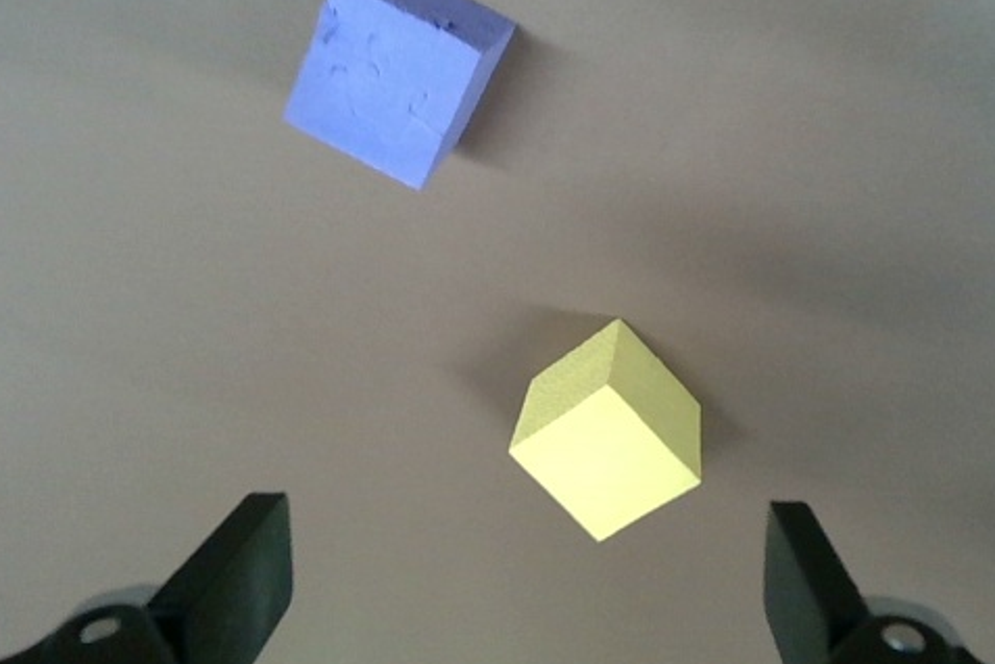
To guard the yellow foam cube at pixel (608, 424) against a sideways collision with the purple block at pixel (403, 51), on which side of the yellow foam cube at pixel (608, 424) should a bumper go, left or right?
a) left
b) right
a) left
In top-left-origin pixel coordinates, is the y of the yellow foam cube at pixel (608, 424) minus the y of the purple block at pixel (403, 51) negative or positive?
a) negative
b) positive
b) positive
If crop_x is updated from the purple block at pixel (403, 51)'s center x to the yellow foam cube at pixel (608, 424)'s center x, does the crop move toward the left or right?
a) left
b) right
b) right
